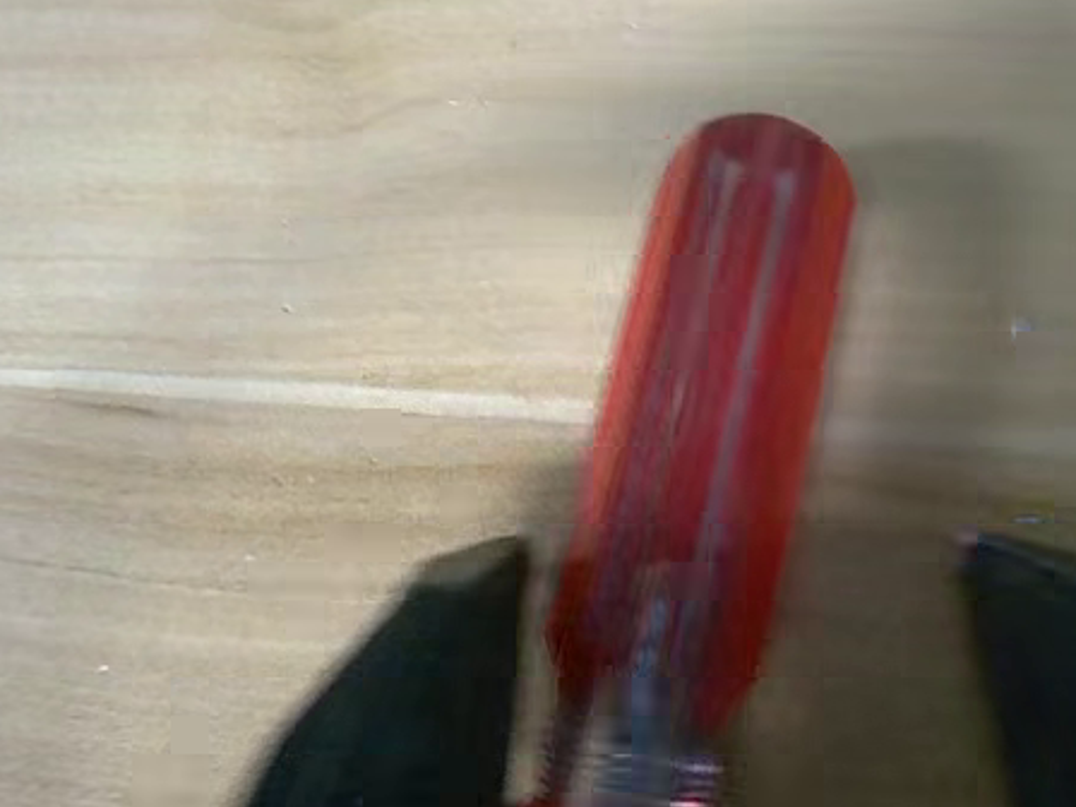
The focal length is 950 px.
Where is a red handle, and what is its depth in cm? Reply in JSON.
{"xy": [707, 440], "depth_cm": 9.9}
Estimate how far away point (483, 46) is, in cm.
14.3
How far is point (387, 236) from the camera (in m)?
0.134
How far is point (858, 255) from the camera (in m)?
0.124
